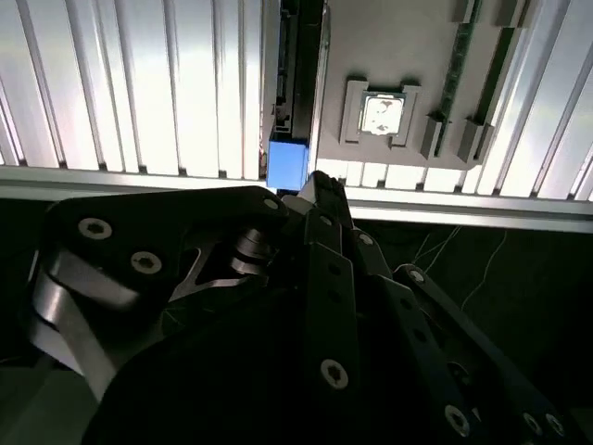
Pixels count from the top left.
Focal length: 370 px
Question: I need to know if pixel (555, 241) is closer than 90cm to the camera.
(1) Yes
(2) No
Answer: 2

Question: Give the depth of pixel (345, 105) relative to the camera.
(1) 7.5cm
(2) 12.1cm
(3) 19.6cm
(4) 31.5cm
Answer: 4

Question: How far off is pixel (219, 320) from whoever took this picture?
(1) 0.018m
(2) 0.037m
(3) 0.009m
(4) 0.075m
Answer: 4

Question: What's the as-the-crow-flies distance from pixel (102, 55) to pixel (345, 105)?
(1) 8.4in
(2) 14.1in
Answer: 1

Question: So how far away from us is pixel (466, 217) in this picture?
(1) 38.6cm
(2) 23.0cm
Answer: 1

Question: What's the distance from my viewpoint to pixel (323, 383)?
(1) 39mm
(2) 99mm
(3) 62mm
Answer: 3

